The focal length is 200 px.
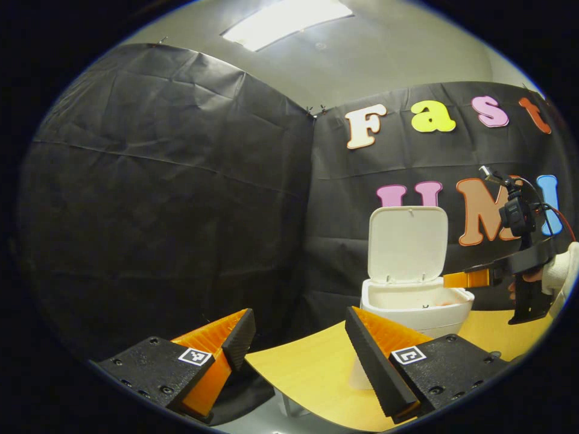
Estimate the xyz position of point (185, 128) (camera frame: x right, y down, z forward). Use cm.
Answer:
(-33.5, -31.7, 48.0)

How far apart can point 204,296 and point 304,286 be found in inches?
26.54

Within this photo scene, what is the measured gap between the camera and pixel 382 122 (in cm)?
80.8

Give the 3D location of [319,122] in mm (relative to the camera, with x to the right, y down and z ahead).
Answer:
(193, -731, 1142)

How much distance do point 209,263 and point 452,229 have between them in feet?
2.976

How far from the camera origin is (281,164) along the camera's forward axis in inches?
34.65

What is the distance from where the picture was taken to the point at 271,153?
81.5 centimetres

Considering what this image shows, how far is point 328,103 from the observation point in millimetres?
1121

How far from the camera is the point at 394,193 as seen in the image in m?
0.751

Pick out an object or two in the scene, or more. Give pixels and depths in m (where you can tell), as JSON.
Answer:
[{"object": "wooden table", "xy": [306, 374]}, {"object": "bin", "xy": [416, 301], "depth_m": 0.324}]

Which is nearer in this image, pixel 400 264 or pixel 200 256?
pixel 400 264

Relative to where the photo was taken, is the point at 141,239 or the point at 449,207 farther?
the point at 449,207

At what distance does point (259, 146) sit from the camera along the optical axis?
0.756 metres

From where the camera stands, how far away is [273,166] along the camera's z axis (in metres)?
0.829

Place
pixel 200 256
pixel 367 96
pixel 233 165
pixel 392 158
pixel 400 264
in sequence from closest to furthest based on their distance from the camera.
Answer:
pixel 400 264 → pixel 200 256 → pixel 233 165 → pixel 392 158 → pixel 367 96

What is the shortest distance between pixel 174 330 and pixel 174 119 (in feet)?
2.459

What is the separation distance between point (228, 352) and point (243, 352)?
0.097ft

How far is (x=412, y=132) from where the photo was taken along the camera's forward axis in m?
0.684
